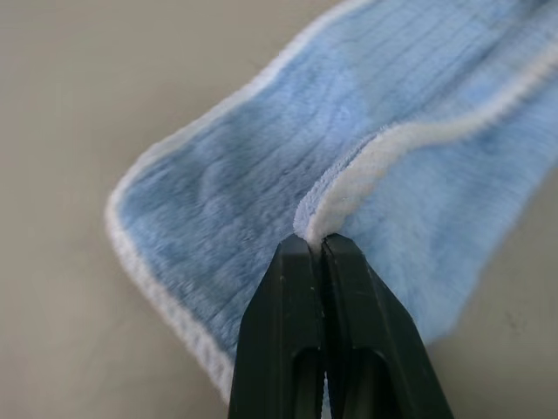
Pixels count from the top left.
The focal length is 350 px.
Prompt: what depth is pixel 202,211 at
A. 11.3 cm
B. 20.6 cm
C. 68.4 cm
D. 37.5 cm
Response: A

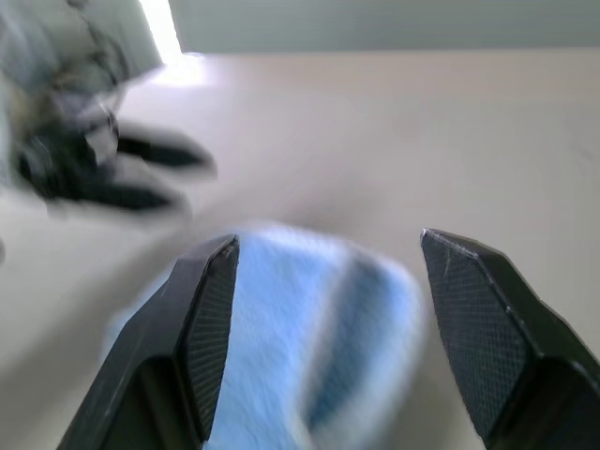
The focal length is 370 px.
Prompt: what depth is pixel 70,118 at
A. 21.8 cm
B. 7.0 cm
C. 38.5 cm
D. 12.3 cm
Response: A

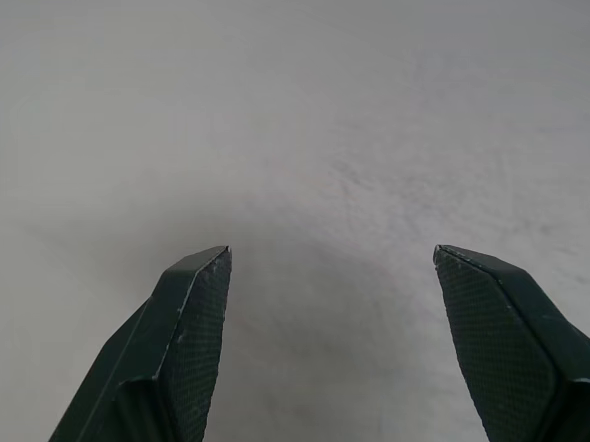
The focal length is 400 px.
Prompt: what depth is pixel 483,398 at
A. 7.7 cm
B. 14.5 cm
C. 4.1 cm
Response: A

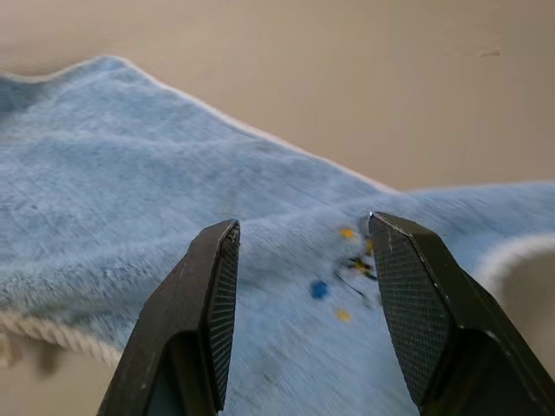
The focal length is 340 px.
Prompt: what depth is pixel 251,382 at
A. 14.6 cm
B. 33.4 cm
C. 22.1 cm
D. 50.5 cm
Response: A

